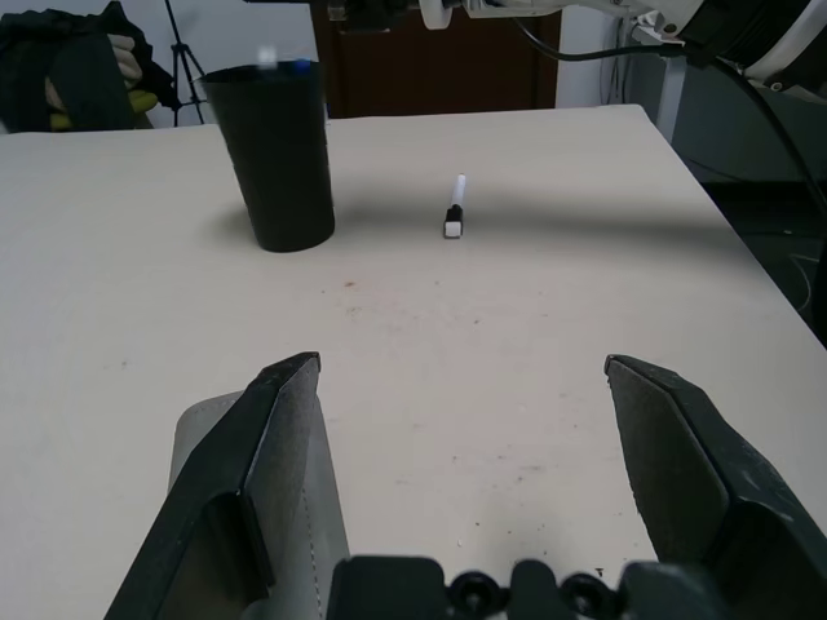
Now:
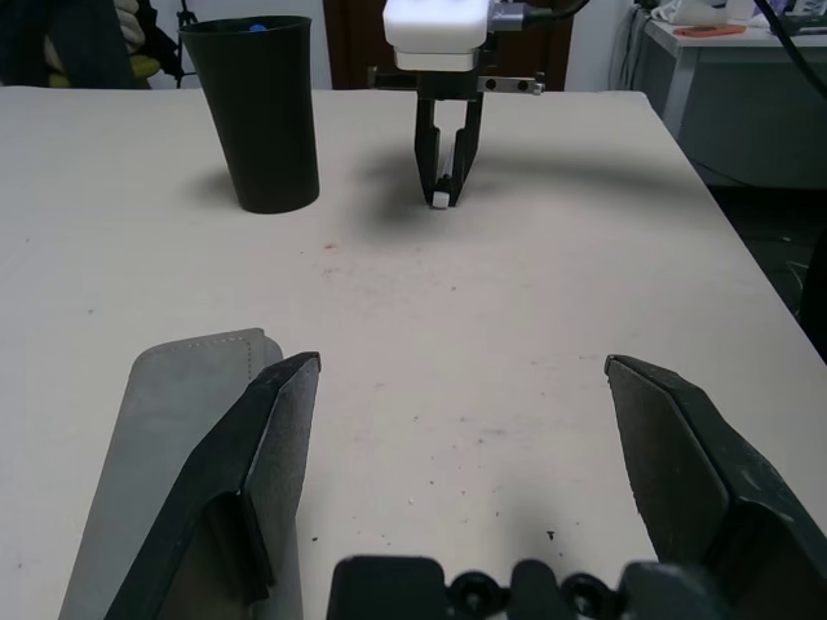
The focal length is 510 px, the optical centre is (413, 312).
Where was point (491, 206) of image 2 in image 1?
[504, 232]
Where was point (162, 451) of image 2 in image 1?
hidden
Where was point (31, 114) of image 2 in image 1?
[42, 161]
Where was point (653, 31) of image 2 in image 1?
[641, 37]
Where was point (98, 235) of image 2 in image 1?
[123, 284]
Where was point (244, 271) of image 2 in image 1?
[270, 314]
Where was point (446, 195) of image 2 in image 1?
[458, 224]
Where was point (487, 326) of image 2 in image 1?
[514, 358]
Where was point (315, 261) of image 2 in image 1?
[338, 300]
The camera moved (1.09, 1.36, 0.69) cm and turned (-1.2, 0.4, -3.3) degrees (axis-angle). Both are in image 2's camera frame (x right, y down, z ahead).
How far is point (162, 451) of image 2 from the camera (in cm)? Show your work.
In image 1: hidden, so can't triangulate
Estimated depth: about 15.8 cm
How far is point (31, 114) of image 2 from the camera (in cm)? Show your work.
In image 1: (42, 161)
Lens distortion: small
Corrected for the turn = (42, 161) rotated by (1.2, -0.4, 3.3) degrees = (44, 127)
Shift in x = 44 - 31 = 13 px
Pixels from centre = 44 - 413 = -369 px
Depth = (focal length * move right - pixels from centre * move ahead) / shift = (510 * 1.09 - (-369) * 0.69) / 13 = (555.9 - (-254.61)) / 13 = 810.51 / 13 = 62.3 cm
